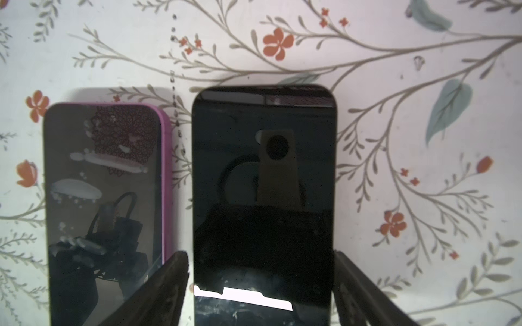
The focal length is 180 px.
If the black phone at (x=263, y=130) were knocked directly away from the pink-edged phone at (x=107, y=147), would it slide toward the left or right edge of the picture?
Answer: right
To switch this shot from landscape to portrait, suppose you rotate it a quarter turn to the right, clockwise. Would the black phone at (x=263, y=130) then sit above or below the pink-edged phone at (x=107, y=147)?
Answer: below
